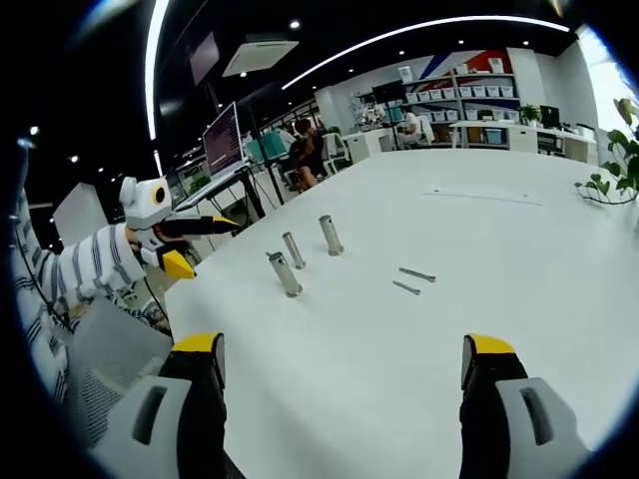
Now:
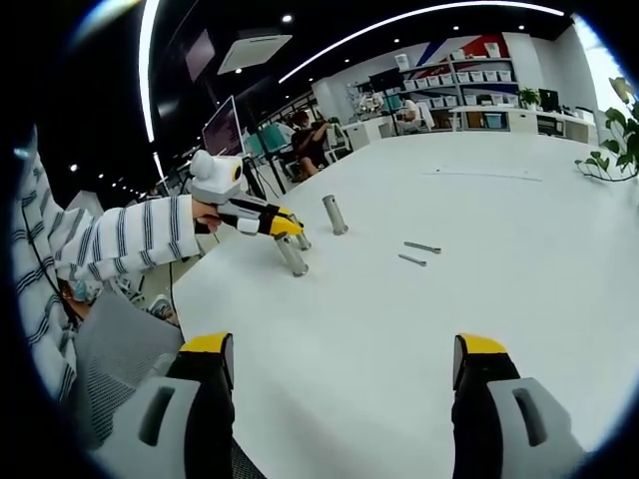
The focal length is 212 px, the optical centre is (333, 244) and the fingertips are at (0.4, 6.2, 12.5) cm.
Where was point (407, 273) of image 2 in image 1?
[402, 300]
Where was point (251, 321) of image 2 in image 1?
[245, 335]
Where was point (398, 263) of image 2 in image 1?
[392, 289]
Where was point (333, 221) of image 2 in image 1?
[329, 241]
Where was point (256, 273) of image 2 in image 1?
[250, 289]
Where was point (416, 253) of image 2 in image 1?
[411, 281]
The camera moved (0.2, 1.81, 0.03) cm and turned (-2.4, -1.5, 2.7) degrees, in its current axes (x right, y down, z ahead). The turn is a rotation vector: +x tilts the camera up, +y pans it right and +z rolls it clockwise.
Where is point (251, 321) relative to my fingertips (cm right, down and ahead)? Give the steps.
Same point in image 1: (245, 335)
Lens distortion: too large to triangulate
Depth by eye ≈ 25.0 cm
Right of the camera ≈ -10.8 cm
Down from the camera ≈ 10.2 cm
Offset = (right, down, depth) − fingertips = (-10.8, 10.2, 25.0) − (0.4, 6.2, 12.5) = (-11.2, 4.0, 12.5) cm
Between the fingers? no
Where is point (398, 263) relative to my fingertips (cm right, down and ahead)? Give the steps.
Same point in image 1: (392, 289)
Lens distortion: too large to triangulate
Depth by eye ≈ 24.7 cm
Right of the camera ≈ 7.9 cm
Down from the camera ≈ 2.3 cm
Offset = (right, down, depth) − fingertips = (7.9, 2.3, 24.7) − (0.4, 6.2, 12.5) = (7.5, -3.9, 12.2) cm
Between the fingers? no
